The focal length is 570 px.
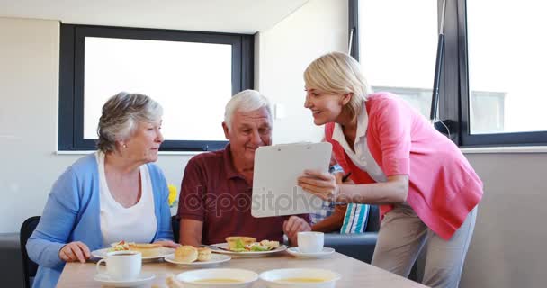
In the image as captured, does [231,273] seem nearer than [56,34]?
Yes

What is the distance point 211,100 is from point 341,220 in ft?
5.71

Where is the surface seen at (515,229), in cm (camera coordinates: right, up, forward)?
(102, -36, 238)

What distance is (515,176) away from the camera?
2385 mm

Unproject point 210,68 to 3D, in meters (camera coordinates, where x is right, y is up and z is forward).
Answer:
(-0.49, 0.58, 4.39)

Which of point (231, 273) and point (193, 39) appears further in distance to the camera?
point (193, 39)

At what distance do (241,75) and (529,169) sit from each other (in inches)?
102

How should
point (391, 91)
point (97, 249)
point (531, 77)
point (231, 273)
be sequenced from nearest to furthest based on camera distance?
point (231, 273), point (97, 249), point (531, 77), point (391, 91)

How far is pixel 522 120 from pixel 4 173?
328 centimetres

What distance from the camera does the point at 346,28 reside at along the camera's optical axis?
4453 millimetres

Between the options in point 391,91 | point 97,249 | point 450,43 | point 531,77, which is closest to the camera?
point 97,249

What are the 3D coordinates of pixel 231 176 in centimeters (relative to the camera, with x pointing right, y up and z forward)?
(-14, -11, 193)

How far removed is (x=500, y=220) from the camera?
2479 millimetres

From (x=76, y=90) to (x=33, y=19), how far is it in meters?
0.56

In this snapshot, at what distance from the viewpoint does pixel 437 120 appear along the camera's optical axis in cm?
314

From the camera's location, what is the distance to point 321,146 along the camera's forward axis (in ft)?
5.06

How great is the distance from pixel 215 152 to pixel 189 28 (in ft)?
7.93

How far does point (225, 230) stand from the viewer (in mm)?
1915

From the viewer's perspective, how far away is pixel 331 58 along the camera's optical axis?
1.82 metres

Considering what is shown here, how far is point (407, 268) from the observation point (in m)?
2.02

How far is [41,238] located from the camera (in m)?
1.66

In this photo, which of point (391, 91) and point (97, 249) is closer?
point (97, 249)

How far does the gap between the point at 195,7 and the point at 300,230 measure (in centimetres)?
218
